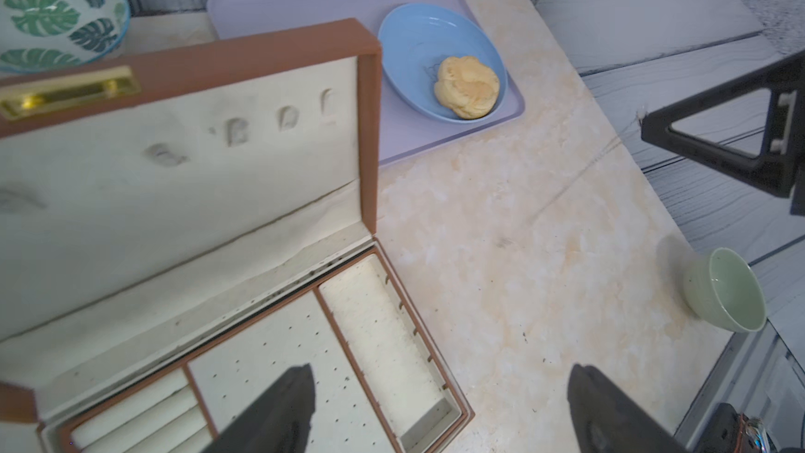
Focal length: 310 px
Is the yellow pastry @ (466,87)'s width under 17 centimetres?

yes

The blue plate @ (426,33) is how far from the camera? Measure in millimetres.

The distance between the lens and the blue plate @ (426,33) is 485 millimetres.

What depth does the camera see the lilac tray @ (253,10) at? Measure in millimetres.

Along the camera's viewing axis, the lilac tray @ (253,10) is 391 millimetres out.

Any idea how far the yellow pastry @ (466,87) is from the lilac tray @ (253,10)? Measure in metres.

The direct distance between the yellow pastry @ (466,87) and the lilac tray @ (253,10) works out to 0.285 metres.

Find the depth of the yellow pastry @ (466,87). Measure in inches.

In this image, the depth of the yellow pastry @ (466,87) is roughly 16.6 inches.

